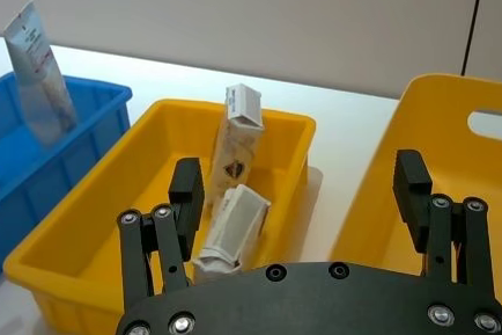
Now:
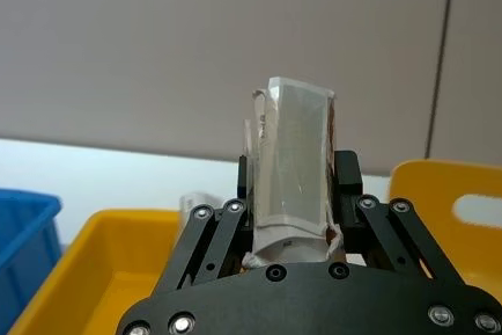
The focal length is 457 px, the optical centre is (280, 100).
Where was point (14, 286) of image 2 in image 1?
[93, 147]
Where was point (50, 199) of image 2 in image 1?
[123, 88]
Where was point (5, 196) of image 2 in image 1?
[88, 83]
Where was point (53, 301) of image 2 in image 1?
[123, 158]
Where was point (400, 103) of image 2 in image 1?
[436, 31]
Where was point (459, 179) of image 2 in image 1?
[474, 93]
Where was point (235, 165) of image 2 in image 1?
[281, 81]
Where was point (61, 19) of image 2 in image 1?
out of view
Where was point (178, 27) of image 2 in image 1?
out of view
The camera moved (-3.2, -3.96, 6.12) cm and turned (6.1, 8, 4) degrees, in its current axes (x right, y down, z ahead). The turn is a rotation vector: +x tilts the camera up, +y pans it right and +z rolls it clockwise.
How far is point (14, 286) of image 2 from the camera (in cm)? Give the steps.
Match in image 1: (93, 147)
Lens distortion: small
With the camera's turn undone = (93, 147) rotated by (-6.1, -8, -4) degrees = (15, 219)
Disparity in y = 219 − 286 = -67 px
Pixels from centre = 219 − 100 = 119 px
Depth = (focal length × move down − pixels from centre × move ahead) ÷ disparity = (457 × (-3.96) − 119 × 6.12) ÷ (-67) = (-1809.72 − 728.28) ÷ (-67) = -2538 ÷ (-67) = 37.9 cm
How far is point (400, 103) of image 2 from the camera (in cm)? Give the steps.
Match in image 1: (436, 31)
Lens distortion: small
With the camera's turn undone = (436, 31) rotated by (-6.1, -8, -4) degrees = (363, 74)
Disparity in x = 363 − 400 = -37 px
Pixels from centre = 363 − 280 = 83 px
Depth = (focal length × move right − pixels from centre × move ahead) ÷ disparity = (457 × (-3.2) − 83 × 6.12) ÷ (-37) = (-1462.4 − 507.96) ÷ (-37) = -1970.36 ÷ (-37) = 53.3 cm
